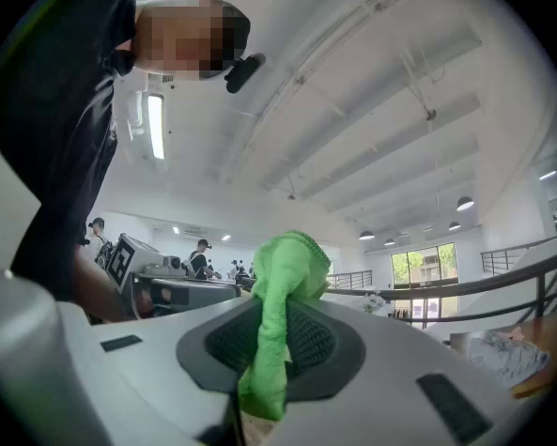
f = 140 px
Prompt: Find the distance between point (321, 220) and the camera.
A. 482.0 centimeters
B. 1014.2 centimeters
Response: A

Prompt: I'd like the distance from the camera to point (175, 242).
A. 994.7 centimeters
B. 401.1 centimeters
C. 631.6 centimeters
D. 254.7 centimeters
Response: B

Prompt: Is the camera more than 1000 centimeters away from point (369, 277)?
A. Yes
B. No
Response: B

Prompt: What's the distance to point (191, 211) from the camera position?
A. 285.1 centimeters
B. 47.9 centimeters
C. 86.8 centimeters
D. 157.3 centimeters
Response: A

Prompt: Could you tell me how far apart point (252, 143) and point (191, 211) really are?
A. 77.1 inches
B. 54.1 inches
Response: A

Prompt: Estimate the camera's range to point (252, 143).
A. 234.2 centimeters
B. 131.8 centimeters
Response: A

